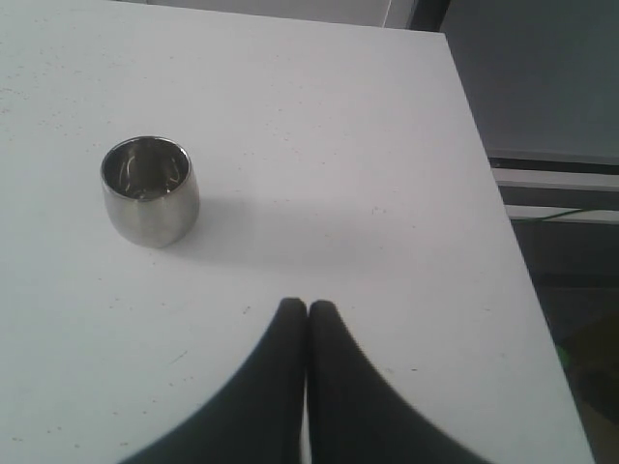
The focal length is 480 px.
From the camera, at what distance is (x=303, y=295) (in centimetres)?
40.6

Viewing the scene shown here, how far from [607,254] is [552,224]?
0.181 metres

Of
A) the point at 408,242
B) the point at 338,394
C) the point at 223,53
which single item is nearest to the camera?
the point at 338,394

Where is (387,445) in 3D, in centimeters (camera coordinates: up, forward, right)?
(-3.0, 6.2, 1.0)

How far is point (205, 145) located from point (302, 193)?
0.116 metres

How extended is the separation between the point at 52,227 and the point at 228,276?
16.0 cm

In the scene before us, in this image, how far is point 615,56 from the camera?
1078 mm

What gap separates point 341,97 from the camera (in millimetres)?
567

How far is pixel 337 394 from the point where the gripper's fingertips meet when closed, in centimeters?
4.3

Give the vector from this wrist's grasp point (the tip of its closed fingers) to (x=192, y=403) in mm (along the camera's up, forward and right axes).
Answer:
(-106, 226, -83)

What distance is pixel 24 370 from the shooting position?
0.347 meters

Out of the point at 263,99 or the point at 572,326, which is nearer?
the point at 263,99

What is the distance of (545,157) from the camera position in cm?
134.4

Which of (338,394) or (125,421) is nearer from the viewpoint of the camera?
(338,394)

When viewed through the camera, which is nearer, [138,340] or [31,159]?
[138,340]

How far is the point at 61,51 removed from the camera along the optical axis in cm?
55.8

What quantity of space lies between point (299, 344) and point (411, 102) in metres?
0.521

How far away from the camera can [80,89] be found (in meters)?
0.525

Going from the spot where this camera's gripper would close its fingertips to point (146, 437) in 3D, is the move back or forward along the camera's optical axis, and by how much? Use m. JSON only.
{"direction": "forward", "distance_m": 0.210}

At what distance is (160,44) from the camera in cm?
58.7

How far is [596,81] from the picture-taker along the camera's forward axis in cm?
113.6

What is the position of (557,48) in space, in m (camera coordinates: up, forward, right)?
(0.360, 1.061, 0.550)

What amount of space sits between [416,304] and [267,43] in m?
0.385

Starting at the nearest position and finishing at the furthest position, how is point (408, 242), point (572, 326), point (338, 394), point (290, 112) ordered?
point (338, 394) → point (408, 242) → point (290, 112) → point (572, 326)

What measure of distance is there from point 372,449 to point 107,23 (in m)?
0.654

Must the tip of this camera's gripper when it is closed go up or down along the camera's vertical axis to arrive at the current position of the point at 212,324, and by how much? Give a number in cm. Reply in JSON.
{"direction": "down", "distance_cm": 5.8}

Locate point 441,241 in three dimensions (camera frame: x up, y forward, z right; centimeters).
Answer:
(-2.8, 45.7, 12.7)
